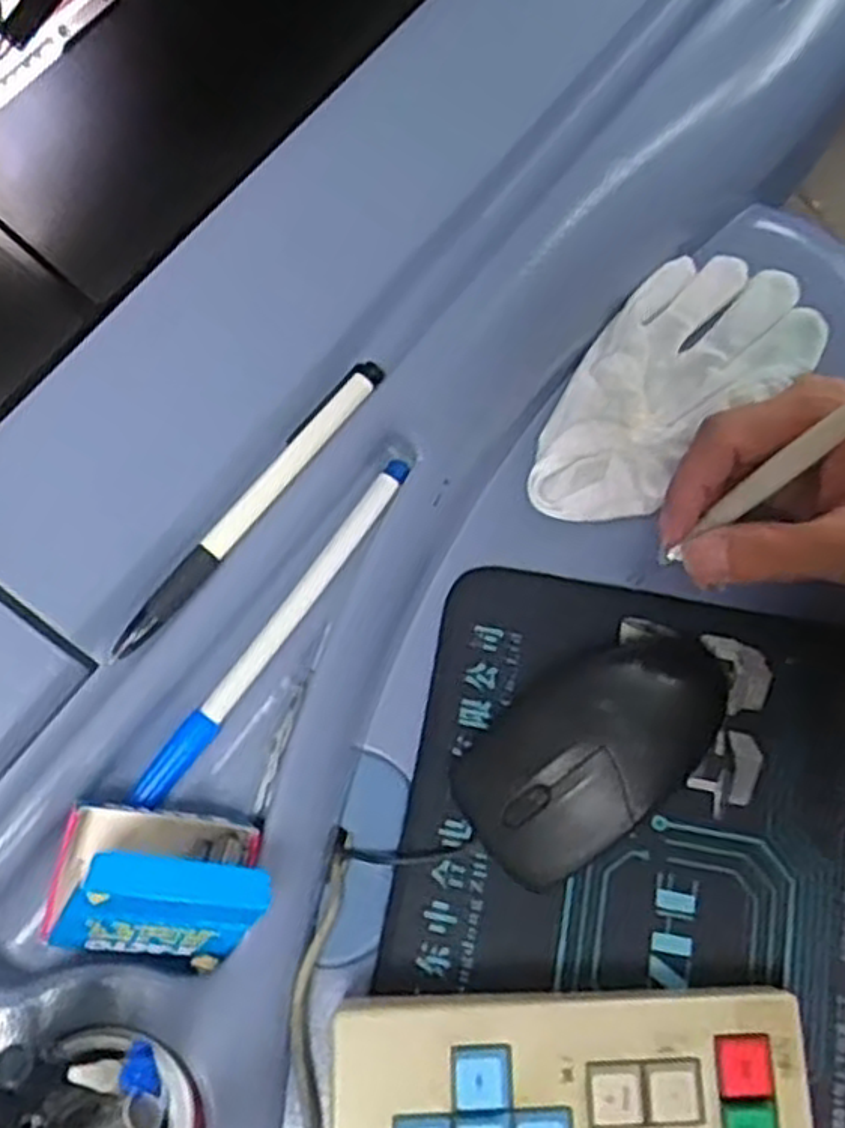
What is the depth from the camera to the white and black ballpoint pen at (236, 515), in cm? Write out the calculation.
Edge pixels: (375, 365), (116, 660)
Physical span across the view ≈ 13.5 cm
Span in the image = √((375 - 116)² + (660 - 365)²) = 393 px
Focal length ≈ 980 px
Distance from the camera = focal length · physical span / span in the image = 980 · 13.5 / 393 = 33.7 cm
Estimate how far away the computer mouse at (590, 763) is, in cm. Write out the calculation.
Edge pixels: (481, 844), (709, 651)
Physical span across the view ≈ 11.1 cm
Span in the image = √((709 - 481)² + (844 - 651)²) = 299 px
Distance from the camera = focal length · physical span / span in the image = 980 · 11.1 / 299 = 36.4 cm
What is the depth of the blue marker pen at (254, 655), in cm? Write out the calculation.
Edge pixels: (408, 464), (138, 807)
Physical span across the view ≈ 15.4 cm
Span in the image = √((408 - 138)² + (807 - 464)²) = 437 px
Distance from the camera = focal length · physical span / span in the image = 980 · 15.4 / 437 = 34.5 cm
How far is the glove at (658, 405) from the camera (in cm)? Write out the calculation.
Edge pixels: (531, 504), (789, 273)
Physical span across the view ≈ 14.9 cm
Span in the image = √((789 - 531)² + (504 - 273)²) = 346 px
Distance from the camera = focal length · physical span / span in the image = 980 · 14.9 / 346 = 42.2 cm
